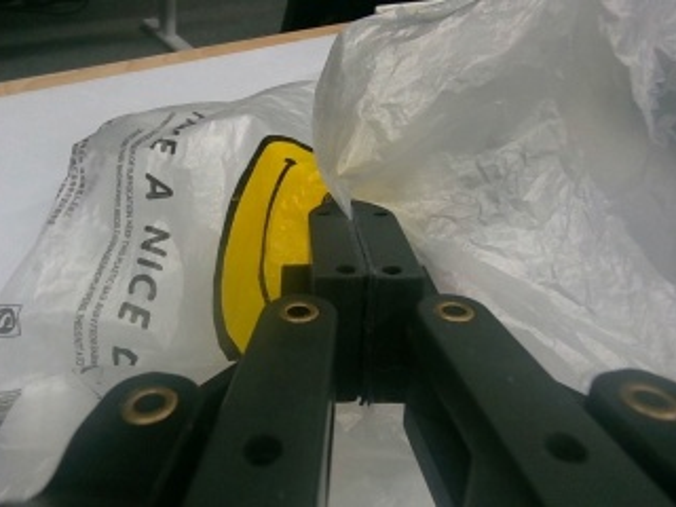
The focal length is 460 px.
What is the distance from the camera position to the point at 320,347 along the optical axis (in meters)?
0.069

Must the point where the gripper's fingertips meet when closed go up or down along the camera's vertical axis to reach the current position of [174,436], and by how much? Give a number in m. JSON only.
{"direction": "down", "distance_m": 0.020}

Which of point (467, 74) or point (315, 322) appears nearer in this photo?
point (315, 322)

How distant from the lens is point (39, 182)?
0.285 metres

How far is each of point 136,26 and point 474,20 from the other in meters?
2.085

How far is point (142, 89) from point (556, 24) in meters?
0.337

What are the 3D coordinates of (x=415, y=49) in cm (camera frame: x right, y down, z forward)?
(2.6, -6.8, 15.5)

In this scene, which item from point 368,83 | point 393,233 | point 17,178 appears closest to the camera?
point 393,233

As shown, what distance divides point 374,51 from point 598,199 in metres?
0.097

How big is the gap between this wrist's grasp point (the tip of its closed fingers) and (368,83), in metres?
0.070

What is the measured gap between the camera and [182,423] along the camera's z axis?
56 mm

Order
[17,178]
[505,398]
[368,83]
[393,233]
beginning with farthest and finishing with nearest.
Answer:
[17,178] → [368,83] → [393,233] → [505,398]

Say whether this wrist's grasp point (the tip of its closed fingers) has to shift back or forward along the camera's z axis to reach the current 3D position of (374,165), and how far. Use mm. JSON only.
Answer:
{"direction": "forward", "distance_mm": 37}

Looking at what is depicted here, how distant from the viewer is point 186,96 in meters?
0.396

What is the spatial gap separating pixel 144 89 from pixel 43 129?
9.6 centimetres

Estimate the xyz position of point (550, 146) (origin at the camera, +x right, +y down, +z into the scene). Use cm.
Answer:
(7.7, -3.9, 17.0)

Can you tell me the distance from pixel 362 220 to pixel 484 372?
0.185ft

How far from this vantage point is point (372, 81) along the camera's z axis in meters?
0.151

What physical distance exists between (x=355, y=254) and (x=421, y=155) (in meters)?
0.072

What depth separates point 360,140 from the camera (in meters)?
0.147

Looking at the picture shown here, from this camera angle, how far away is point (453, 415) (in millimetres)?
63

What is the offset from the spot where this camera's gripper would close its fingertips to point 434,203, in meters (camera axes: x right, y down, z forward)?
(0.028, -0.019, 0.046)

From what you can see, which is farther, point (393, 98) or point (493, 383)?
point (393, 98)

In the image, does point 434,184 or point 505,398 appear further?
point 434,184

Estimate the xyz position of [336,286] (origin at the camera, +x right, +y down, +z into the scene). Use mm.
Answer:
(0, 6, 86)

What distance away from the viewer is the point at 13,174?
0.286 meters

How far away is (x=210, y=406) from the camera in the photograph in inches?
2.49
